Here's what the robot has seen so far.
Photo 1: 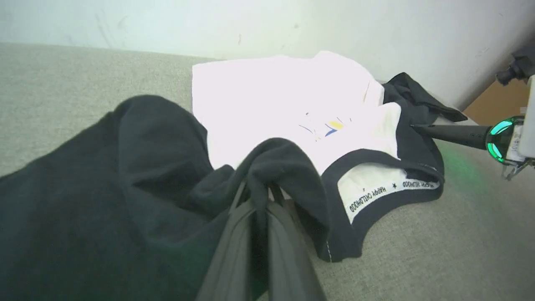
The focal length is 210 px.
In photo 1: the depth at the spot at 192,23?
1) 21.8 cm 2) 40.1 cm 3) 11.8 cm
2
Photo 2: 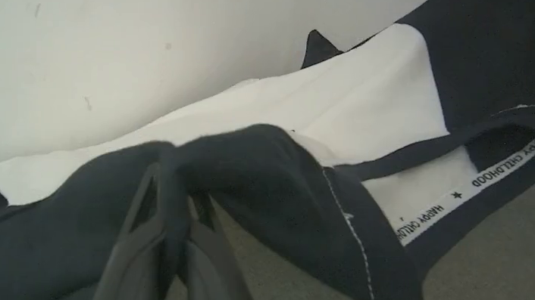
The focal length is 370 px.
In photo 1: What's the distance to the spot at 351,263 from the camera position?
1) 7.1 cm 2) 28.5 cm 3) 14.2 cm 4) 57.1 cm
3
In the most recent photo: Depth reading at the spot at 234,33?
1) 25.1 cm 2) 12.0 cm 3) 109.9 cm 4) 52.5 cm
4
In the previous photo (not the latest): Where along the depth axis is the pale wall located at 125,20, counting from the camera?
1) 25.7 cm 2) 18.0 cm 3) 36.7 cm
3
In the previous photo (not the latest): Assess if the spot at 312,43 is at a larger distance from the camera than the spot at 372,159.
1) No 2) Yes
2
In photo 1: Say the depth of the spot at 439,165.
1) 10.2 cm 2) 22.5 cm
2
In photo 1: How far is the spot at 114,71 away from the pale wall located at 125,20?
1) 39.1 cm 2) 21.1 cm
2
